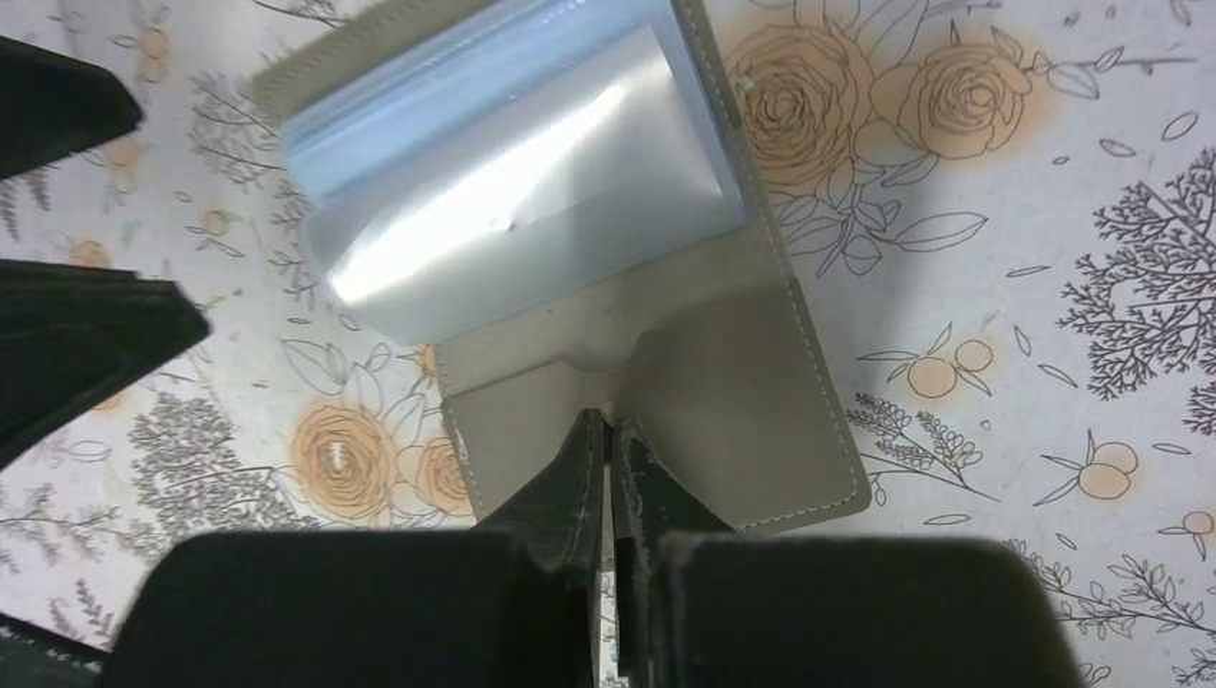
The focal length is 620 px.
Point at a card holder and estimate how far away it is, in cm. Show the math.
Location: (580, 258)
Opposite edges: (389, 335), (768, 206)
Apparent size = √((768 − 389)² + (335 − 206)²) = 400 px
Actual size ≈ 10.0 cm
Distance = focal length × actual size ÷ apparent size = 620 × 10.0 ÷ 400 = 15.5 cm
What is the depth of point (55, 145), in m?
0.135
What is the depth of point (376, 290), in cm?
14.3
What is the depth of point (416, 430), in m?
0.196
